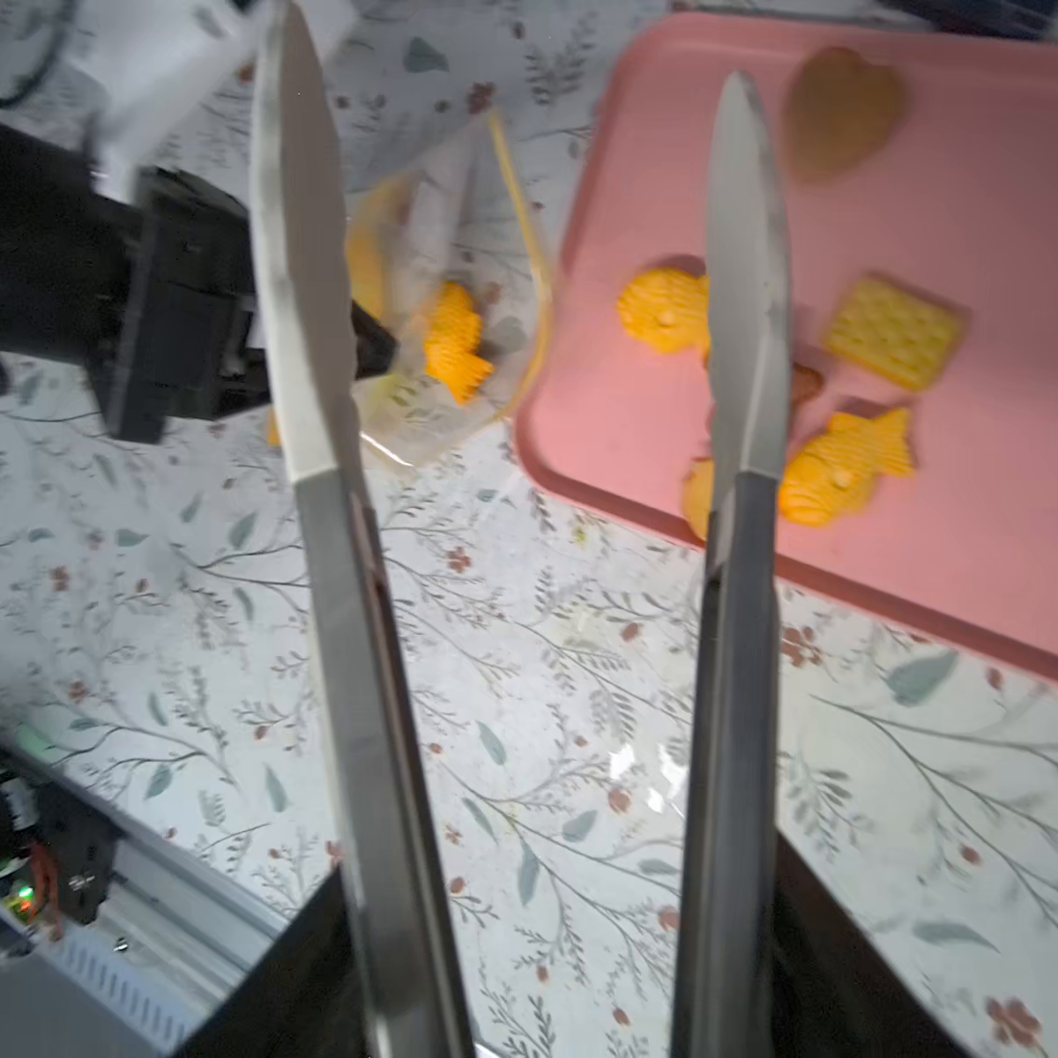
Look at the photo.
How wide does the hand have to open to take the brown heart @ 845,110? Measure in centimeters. My estimate is 4.6 cm.
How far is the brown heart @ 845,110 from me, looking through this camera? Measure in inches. Looks like 10.0 in.
